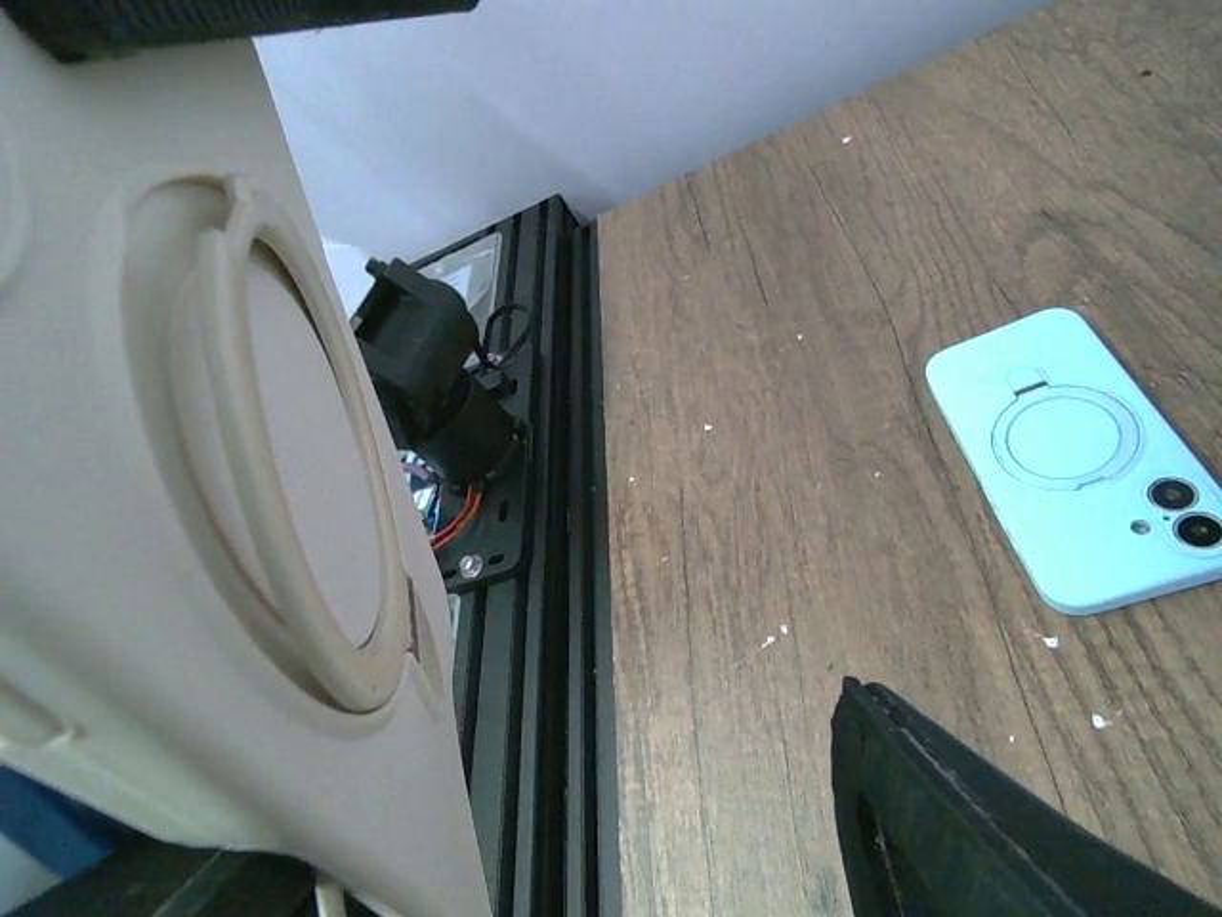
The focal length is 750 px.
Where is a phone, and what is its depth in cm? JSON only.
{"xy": [1104, 505], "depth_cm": 30.4}
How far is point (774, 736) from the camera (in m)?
0.327
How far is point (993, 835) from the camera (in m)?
0.058
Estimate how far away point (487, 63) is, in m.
0.612
